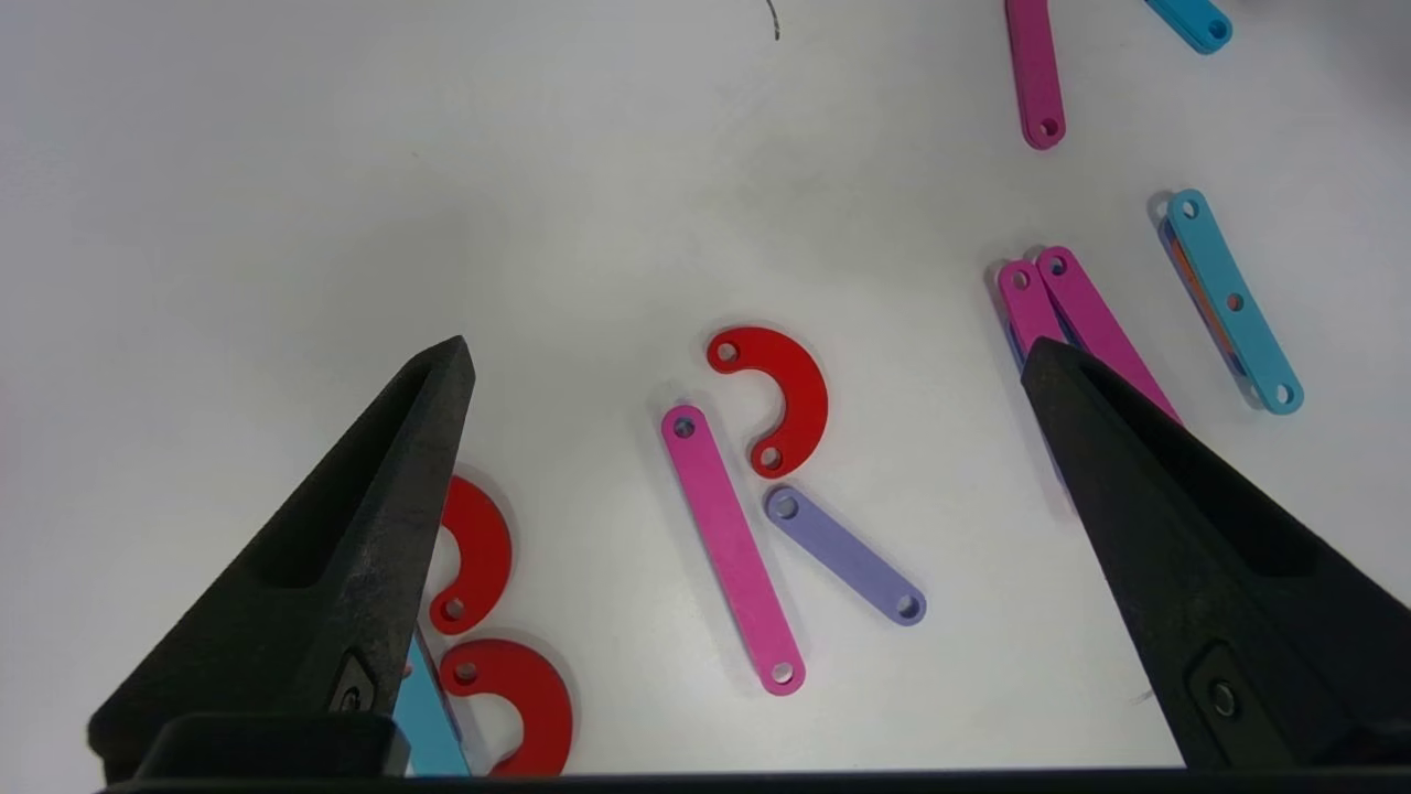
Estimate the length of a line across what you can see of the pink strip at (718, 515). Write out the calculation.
Physical size: about 13.1 cm
Edges: (676, 408), (789, 693)
Apparent size = sqrt((789 - 676)^2 + (693 - 408)^2) = 307 px
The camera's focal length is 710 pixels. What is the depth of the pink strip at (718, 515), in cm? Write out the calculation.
Distance from the camera = focal length * physical size / apparent size = 710 * 13.1 / 307 = 30.3 cm
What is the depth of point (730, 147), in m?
0.330
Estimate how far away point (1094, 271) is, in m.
0.346
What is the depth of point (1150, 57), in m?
0.358
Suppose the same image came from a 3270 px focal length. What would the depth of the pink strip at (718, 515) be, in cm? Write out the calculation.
Distance from the camera = focal length * physical size / apparent size = 3270 * 13.1 / 307 = 139.5 cm
